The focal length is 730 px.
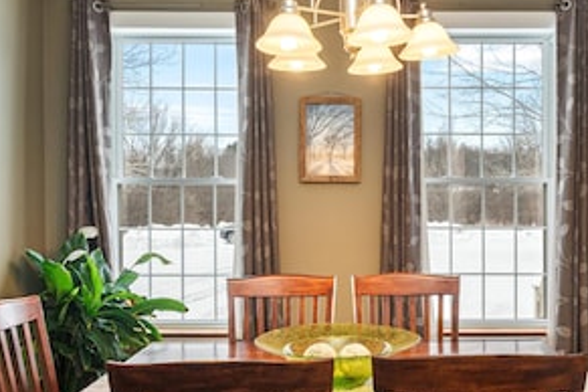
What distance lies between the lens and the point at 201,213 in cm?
456

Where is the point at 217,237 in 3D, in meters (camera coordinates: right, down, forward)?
(-0.45, 0.25, 4.56)

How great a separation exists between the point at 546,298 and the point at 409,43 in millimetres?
2664

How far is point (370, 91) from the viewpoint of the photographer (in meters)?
4.30

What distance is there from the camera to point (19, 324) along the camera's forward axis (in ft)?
7.66

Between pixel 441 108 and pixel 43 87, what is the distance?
7.75 feet

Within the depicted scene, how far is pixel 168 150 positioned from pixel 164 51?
61 cm

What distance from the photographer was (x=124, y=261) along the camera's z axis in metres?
4.64

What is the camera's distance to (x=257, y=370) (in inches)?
58.0

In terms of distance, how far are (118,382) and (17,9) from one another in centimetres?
328

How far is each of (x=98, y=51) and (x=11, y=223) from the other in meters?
1.08

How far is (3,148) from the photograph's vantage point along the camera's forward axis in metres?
4.11

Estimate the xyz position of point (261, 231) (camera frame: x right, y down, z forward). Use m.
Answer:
(-0.17, 0.20, 4.25)

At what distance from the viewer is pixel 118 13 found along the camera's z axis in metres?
4.44

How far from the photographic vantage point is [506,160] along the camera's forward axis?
14.4 feet

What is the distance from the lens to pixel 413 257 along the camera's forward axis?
415 cm

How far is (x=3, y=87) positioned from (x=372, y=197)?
2096 mm

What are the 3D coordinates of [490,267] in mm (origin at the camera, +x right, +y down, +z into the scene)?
(1207, 440, 4399)
